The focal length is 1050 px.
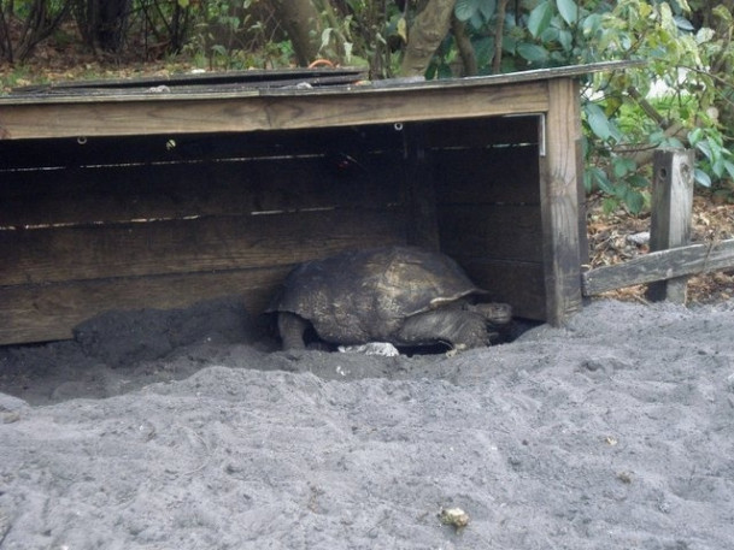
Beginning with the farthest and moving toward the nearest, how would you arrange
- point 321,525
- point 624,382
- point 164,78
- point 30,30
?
point 30,30
point 164,78
point 624,382
point 321,525

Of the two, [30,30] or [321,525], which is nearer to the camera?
[321,525]

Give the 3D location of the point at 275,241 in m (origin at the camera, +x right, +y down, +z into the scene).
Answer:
(-0.58, -0.22, 6.70)

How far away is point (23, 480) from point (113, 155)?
134 inches

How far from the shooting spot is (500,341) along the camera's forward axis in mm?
6273

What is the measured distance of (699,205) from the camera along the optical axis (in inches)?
326

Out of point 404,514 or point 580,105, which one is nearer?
point 404,514

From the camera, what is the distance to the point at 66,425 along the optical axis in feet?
13.0

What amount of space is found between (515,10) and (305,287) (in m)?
2.38

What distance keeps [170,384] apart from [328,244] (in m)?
2.37

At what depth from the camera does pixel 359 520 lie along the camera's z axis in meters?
3.18

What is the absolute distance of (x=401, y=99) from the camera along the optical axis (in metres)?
5.16

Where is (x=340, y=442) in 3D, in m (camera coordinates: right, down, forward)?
(-0.10, 0.60, 3.79)

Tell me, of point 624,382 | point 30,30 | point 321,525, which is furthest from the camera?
point 30,30

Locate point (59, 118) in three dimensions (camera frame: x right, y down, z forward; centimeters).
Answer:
(-134, -68, 457)

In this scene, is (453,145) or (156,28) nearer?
(453,145)

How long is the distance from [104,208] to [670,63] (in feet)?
11.7

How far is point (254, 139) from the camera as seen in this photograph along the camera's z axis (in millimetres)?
6653

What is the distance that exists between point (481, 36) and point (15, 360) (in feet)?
11.9

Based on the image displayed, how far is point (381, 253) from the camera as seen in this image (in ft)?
20.6

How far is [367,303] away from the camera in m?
6.02

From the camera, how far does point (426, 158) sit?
22.2 feet

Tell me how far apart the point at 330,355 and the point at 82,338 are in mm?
1678
